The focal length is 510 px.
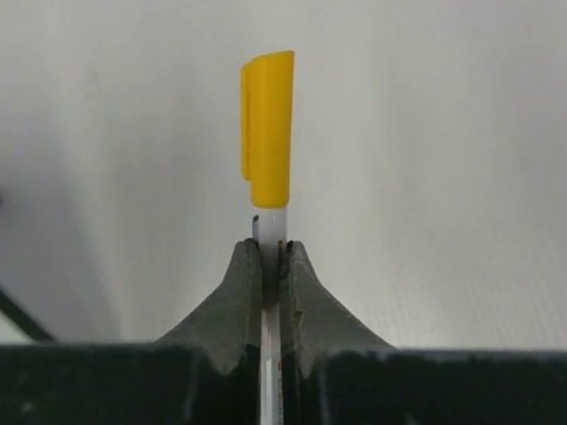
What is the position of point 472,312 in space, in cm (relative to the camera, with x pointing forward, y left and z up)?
(28.8, -10.7, -5.6)

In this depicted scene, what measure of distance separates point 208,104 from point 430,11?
154 millimetres

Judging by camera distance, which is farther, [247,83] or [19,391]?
[247,83]

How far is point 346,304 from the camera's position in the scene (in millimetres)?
293

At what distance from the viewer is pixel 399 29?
31.8 centimetres

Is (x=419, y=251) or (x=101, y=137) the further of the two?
(x=101, y=137)

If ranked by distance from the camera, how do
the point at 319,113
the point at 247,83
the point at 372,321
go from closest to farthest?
the point at 247,83, the point at 372,321, the point at 319,113

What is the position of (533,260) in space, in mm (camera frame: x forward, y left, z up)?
(290, -143, -28)

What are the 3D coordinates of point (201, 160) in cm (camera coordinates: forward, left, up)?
(31.1, 5.1, 3.2)

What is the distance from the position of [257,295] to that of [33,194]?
263 millimetres

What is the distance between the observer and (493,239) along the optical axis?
0.294m

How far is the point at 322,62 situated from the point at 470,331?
7.22 inches

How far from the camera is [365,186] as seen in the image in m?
0.303

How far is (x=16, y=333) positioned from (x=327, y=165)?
7.34 inches

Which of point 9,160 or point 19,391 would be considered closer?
point 19,391

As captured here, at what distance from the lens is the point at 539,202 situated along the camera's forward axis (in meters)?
0.296

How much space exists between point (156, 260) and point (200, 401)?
10.78 inches

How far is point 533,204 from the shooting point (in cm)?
29.6

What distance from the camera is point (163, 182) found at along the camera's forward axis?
311 millimetres

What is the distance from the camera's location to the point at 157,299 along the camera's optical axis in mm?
300

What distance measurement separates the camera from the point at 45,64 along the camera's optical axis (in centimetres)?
32.9

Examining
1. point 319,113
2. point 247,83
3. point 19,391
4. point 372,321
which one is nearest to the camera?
point 19,391

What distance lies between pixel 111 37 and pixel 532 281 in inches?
11.87
